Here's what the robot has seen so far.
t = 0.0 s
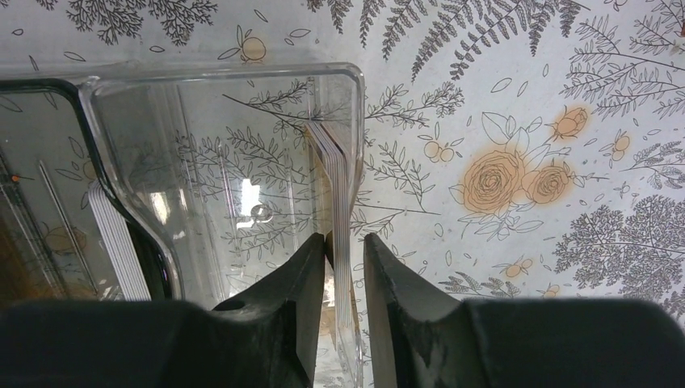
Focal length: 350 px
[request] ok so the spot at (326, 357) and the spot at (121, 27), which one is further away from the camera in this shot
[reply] The spot at (326, 357)
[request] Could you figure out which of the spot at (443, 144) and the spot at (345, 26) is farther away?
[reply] The spot at (443, 144)
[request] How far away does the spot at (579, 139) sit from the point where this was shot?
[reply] Approximately 212 millimetres
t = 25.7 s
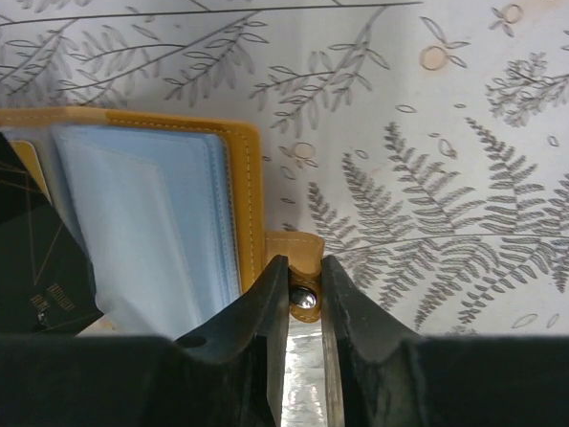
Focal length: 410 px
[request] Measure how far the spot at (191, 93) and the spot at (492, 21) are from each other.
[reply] Approximately 105 millimetres
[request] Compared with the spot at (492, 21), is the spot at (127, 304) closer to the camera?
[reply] No
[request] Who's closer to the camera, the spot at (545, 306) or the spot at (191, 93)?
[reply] The spot at (191, 93)
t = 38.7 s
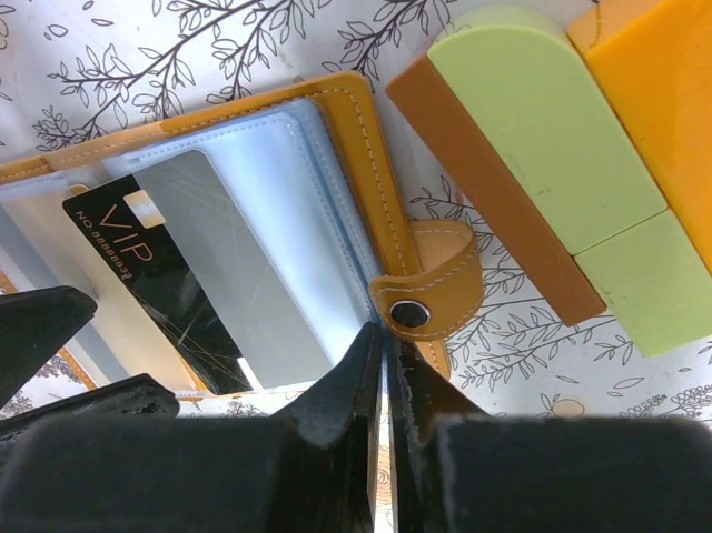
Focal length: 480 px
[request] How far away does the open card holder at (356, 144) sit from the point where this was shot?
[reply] Approximately 120 millimetres
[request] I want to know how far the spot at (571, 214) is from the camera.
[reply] Approximately 87 millimetres
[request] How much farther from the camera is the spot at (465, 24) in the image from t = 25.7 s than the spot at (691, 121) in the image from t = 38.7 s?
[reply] 59 millimetres
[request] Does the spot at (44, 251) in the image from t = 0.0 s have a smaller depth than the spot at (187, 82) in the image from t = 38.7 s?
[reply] No
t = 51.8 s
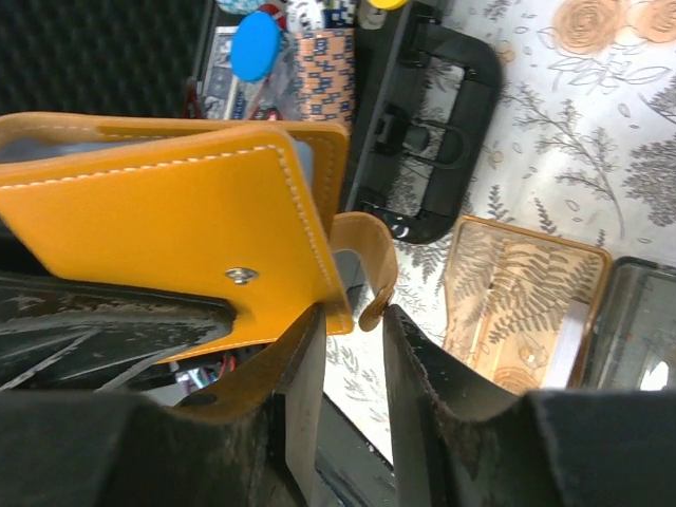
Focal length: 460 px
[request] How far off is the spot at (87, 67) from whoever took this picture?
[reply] Approximately 432 millimetres
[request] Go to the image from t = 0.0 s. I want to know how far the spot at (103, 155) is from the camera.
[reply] Approximately 102 millimetres
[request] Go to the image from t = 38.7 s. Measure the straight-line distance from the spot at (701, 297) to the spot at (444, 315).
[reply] Approximately 55 millimetres
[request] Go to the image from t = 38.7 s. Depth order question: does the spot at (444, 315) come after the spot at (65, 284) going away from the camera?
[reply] No
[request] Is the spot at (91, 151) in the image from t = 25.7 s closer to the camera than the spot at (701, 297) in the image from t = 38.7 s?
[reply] No
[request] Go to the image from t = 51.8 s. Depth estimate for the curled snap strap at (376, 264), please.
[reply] Approximately 142 millimetres
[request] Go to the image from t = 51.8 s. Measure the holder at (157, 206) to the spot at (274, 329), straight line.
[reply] Approximately 70 millimetres
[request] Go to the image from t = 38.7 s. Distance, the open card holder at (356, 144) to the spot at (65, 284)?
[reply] Approximately 119 millimetres
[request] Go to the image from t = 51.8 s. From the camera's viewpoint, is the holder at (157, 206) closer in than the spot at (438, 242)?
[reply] Yes
